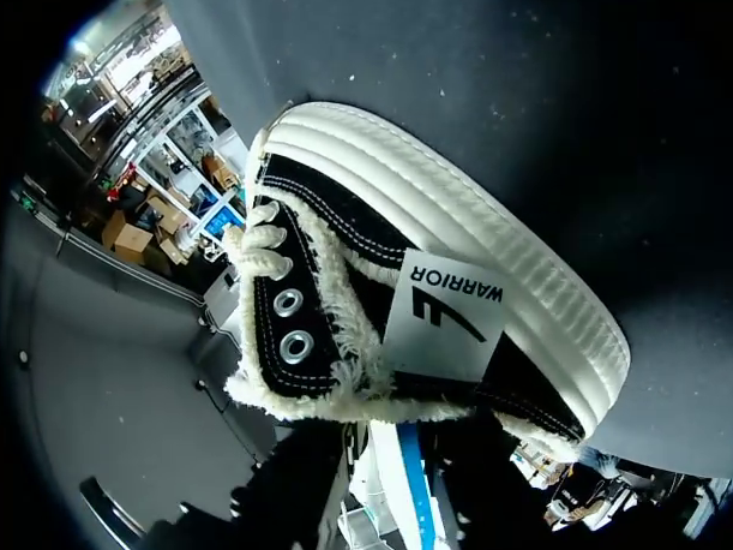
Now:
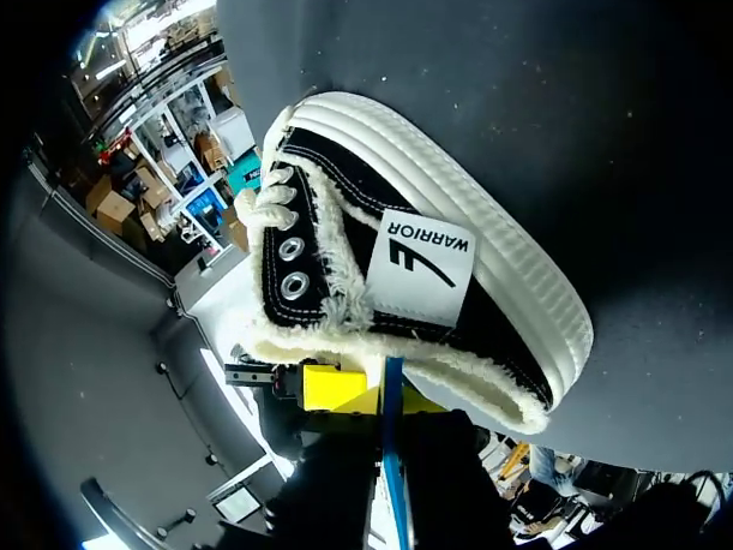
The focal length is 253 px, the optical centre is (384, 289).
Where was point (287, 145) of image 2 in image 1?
[266, 177]
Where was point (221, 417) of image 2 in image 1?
[265, 426]
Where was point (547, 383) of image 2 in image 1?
[579, 423]
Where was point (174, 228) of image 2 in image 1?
[196, 250]
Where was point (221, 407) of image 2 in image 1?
[263, 417]
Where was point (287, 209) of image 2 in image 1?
[278, 254]
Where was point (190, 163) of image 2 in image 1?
[201, 186]
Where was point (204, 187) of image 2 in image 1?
[219, 206]
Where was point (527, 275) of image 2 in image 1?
[559, 313]
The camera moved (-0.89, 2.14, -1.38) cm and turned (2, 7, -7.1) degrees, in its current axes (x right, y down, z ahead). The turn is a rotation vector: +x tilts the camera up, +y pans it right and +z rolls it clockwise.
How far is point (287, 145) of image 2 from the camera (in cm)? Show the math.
In image 1: (266, 177)
Lens distortion: too large to triangulate
Estimated depth: about 11.8 cm
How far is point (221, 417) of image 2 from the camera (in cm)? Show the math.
In image 1: (265, 426)
Lens distortion: too large to triangulate
Estimated depth: about 225.7 cm
